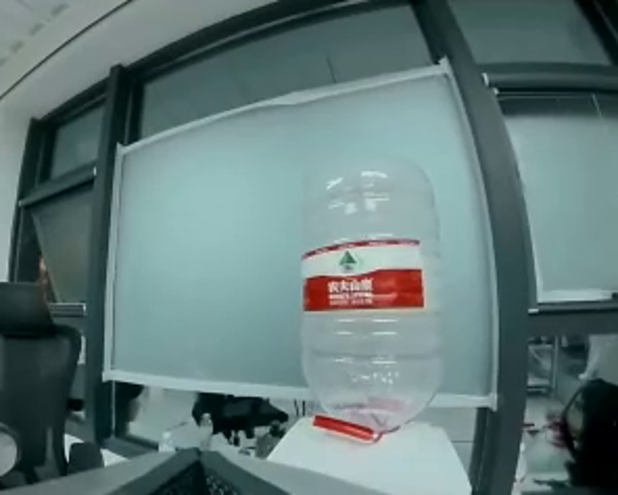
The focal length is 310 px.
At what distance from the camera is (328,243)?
50.5cm

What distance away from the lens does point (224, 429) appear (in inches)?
49.79

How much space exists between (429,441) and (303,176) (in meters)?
0.983

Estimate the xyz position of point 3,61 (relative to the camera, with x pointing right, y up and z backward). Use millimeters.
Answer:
(-1985, 1476, -1441)

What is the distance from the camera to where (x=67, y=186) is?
1449 millimetres

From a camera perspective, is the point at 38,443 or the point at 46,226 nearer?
the point at 38,443

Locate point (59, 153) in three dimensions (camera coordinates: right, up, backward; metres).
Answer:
(-1.655, 0.738, -1.733)

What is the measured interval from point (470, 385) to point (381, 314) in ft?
2.502

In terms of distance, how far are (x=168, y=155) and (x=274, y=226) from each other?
0.671m

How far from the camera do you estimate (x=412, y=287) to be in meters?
0.464

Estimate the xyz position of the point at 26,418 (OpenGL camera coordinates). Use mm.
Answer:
(-812, -502, -592)

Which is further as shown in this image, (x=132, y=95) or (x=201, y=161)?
(x=132, y=95)

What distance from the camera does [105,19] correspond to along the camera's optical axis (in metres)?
1.308

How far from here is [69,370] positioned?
73.7 centimetres

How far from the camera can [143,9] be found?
50.05 inches

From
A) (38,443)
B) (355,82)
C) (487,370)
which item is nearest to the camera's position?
(38,443)

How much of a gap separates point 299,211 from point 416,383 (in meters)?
0.853

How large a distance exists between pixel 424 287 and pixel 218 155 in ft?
3.695

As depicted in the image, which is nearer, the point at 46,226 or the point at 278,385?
the point at 278,385

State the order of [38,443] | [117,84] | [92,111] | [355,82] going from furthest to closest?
[92,111] → [117,84] → [355,82] → [38,443]

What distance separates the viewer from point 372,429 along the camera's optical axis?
443mm

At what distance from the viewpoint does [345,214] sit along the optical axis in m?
0.509

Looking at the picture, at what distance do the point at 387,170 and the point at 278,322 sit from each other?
2.568ft
